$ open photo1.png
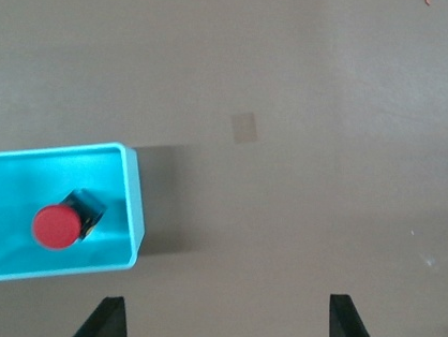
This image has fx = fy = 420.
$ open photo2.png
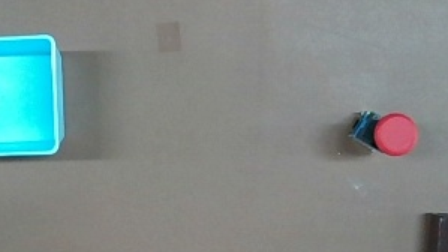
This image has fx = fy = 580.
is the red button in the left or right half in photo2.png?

right

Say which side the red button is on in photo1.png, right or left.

left

